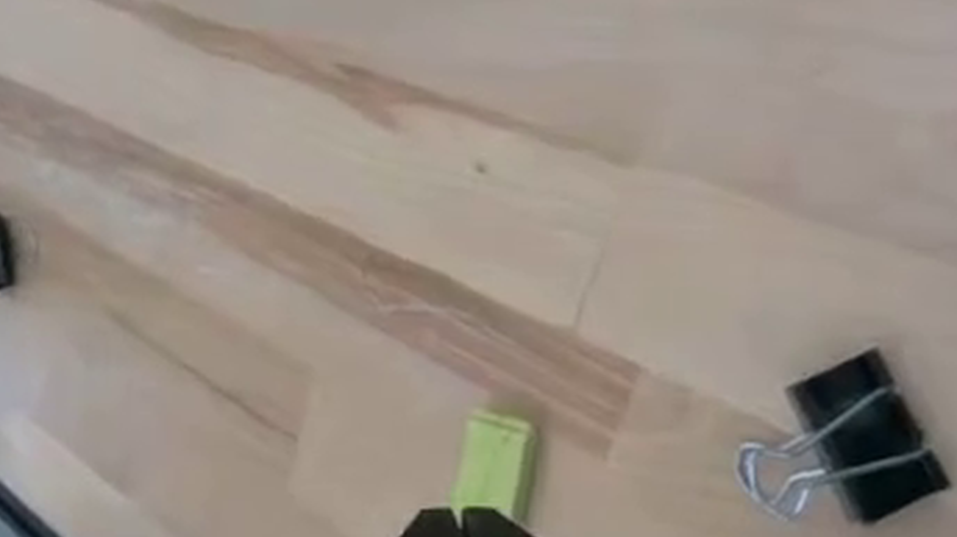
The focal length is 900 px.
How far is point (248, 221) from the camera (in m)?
0.30
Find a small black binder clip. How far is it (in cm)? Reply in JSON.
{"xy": [877, 468], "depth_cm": 18.7}
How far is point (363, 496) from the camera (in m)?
0.29
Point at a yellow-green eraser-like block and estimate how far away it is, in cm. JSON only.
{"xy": [502, 438], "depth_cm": 25.0}
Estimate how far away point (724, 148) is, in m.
0.20
